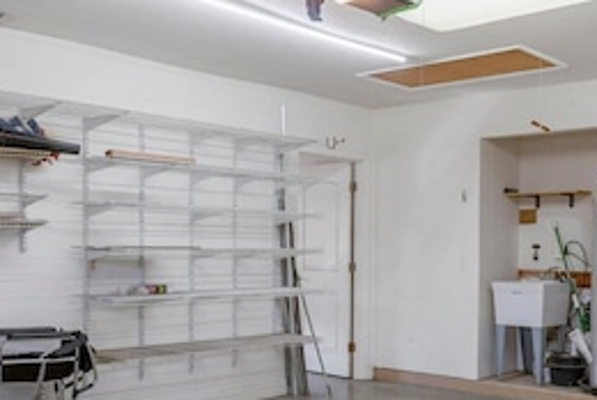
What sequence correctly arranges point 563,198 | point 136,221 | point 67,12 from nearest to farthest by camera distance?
1. point 67,12
2. point 136,221
3. point 563,198

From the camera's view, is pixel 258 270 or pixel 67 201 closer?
pixel 67 201

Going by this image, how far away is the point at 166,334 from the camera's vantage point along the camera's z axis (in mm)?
5895

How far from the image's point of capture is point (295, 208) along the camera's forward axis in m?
7.02

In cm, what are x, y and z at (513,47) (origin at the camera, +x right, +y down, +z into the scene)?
(145, -102, 494)

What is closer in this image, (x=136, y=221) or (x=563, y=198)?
(x=136, y=221)

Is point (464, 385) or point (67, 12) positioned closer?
point (67, 12)

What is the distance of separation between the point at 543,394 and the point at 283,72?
336 cm

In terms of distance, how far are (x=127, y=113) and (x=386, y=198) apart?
292cm

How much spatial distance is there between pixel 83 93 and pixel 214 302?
1843 mm

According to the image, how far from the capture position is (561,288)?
634 centimetres

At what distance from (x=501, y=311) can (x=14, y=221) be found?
12.9ft

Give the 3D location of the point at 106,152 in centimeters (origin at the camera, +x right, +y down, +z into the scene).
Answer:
(-130, -31, 559)

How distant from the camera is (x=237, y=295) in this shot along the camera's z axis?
5920 millimetres

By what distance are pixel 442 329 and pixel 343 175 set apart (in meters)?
1.84

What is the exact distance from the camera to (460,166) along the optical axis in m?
6.77

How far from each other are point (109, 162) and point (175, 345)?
1.38 m

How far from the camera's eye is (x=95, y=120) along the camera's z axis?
17.9 ft

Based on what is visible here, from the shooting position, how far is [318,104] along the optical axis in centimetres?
702

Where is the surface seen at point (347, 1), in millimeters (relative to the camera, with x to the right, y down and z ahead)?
(227, -829, 3242)

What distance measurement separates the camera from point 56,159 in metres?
5.38

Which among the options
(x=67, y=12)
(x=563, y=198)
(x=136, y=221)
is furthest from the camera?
(x=563, y=198)

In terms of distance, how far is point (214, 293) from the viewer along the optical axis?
580cm
